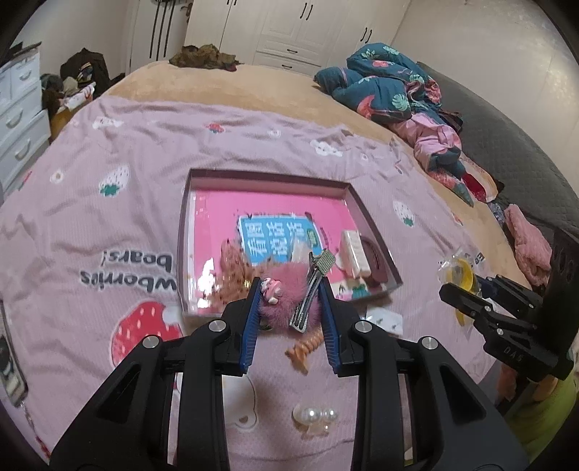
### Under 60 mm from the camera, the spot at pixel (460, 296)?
No.

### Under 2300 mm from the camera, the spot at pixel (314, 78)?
Yes.

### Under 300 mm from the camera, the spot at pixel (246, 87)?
No.

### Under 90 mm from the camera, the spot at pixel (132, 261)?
No.

